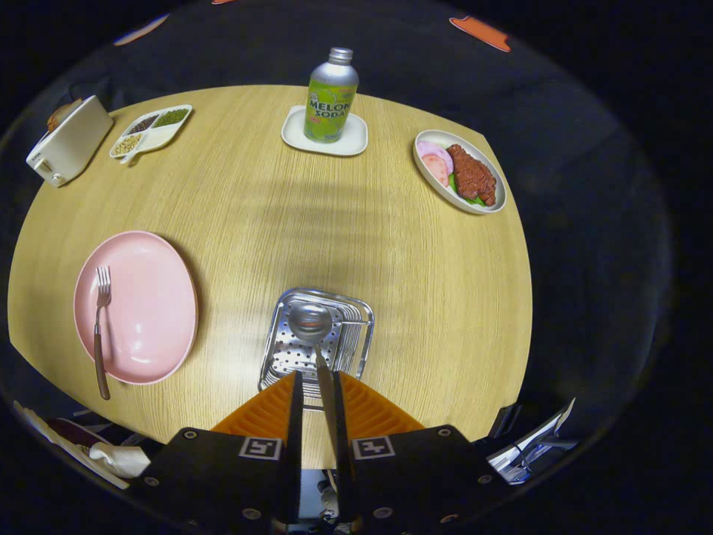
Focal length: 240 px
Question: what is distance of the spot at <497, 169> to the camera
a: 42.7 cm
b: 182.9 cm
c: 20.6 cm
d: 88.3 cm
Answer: a

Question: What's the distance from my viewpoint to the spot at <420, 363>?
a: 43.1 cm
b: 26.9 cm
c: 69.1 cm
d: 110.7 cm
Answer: b

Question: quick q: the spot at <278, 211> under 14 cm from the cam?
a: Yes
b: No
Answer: b

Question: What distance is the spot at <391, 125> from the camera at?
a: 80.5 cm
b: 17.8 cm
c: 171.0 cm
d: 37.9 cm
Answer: d

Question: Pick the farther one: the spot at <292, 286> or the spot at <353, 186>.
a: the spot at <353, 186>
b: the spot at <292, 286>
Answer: a

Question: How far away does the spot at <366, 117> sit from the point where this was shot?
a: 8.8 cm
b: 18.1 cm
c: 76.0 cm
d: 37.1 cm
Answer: d

